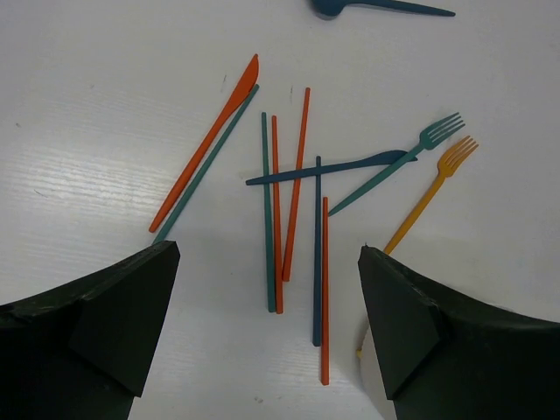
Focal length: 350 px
* **the point at (522,115) vs the point at (222,120) closest:** the point at (222,120)
* **the point at (499,194) camera depth:** 39.3 centimetres
* **the point at (345,145) to the point at (522,115) dist:** 23.2 centimetres
* **the point at (252,208) depth (from camera):** 32.1 centimetres
* **the point at (306,68) camera range:** 33.1 centimetres
* **camera depth of the point at (345,145):** 34.2 centimetres
* **the point at (222,120)–the point at (306,68) distance:** 9.7 centimetres
